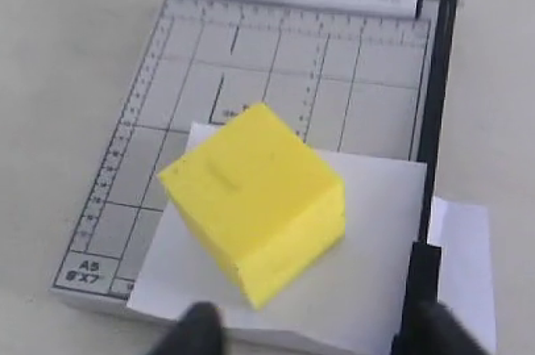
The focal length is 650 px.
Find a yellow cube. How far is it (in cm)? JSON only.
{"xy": [252, 192], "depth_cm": 28.7}
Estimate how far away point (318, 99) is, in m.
0.382
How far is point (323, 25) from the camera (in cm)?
40.7
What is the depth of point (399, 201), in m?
0.344
